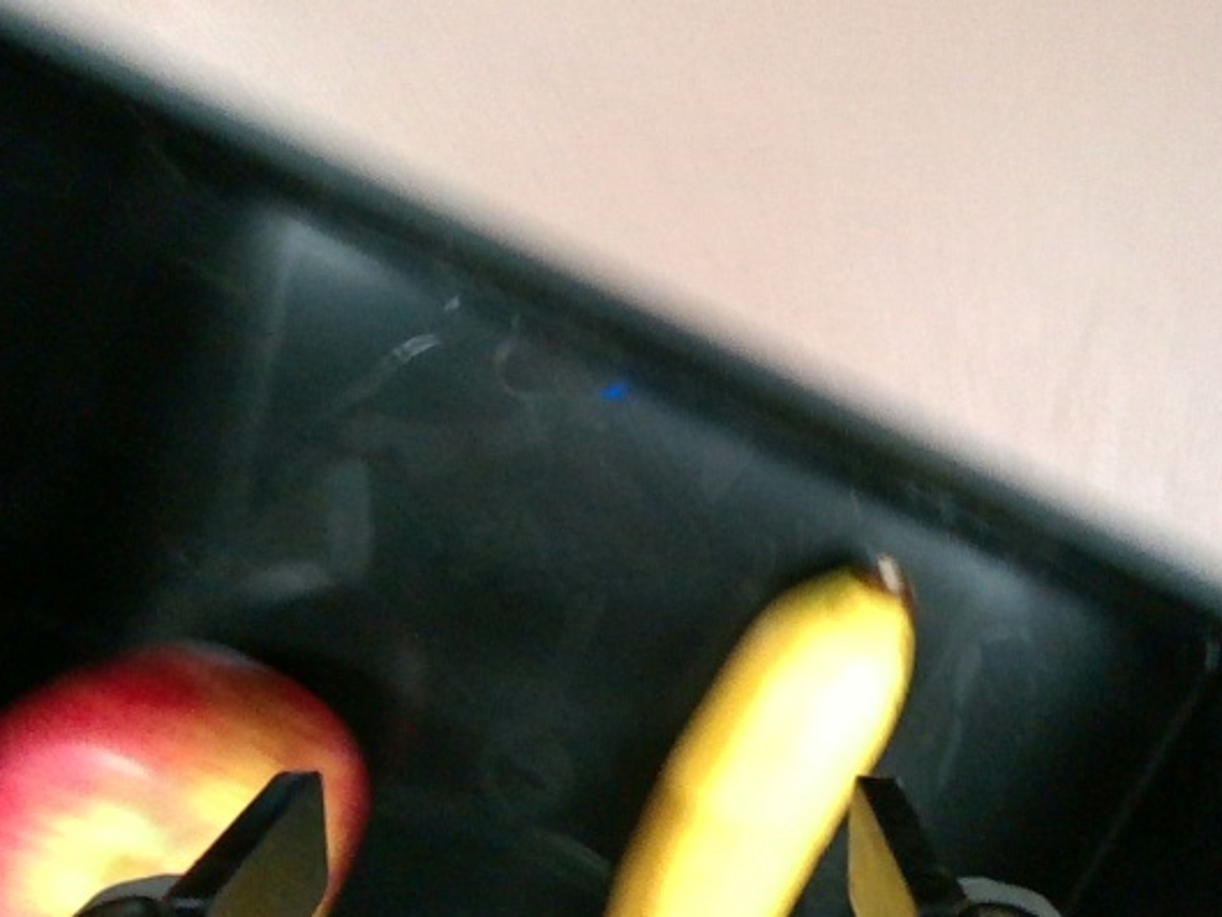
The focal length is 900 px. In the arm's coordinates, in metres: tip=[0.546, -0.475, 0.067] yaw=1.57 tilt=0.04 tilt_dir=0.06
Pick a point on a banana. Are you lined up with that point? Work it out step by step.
Banana: at (740, 818)
Where the gripper would land: (605, 695)
Offset right in the image ≈ 0.032 m
Offset up in the image ≈ -0.017 m
Image right, in the arm's axes = (cos(yaw), sin(yaw)) = (cos(1.57), sin(1.57)) = (0.001, 1.000)
Image up, in the arm's axes = (-sin(yaw), cos(yaw)) = (-1.000, 0.001)
Move = offset right * image right + offset up * image up = 0.032 * (0.001, 1.000) + (-0.017) * (-1.000, 0.001) = (0.017, 0.032) m
New position = tip + move = (0.546, -0.475) + (0.017, 0.032) = (0.563, -0.443) m
Distance to move = sqrt(0.017^2 + 0.032^2) = 0.036 m
Lined up (within 0.02 m)? 0.036 >= 0.02, so no
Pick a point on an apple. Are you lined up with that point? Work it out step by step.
Apple: at (118, 804)
Where the gripper would land: (605, 695)
Offset right in the image ≈ -0.091 m
Offset up in the image ≈ 0.002 m
Image right, in the arm's axes = (cos(yaw), sin(yaw)) = (cos(1.57), sin(1.57)) = (0.001, 1.000)
Image up, in the arm's axes = (-sin(yaw), cos(yaw)) = (-1.000, 0.001)
Move = offset right * image right + offset up * image up = -0.091 * (0.001, 1.000) + 0.002 * (-1.000, 0.001) = (-0.002, -0.091) m
New position = tip + move = (0.546, -0.475) + (-0.002, -0.091) = (0.544, -0.566) m
Distance to move = sqrt((-0.002)^2 + (-0.091)^2) = 0.091 m
Lined up (within 0.02 m)? 0.091 >= 0.02, so no
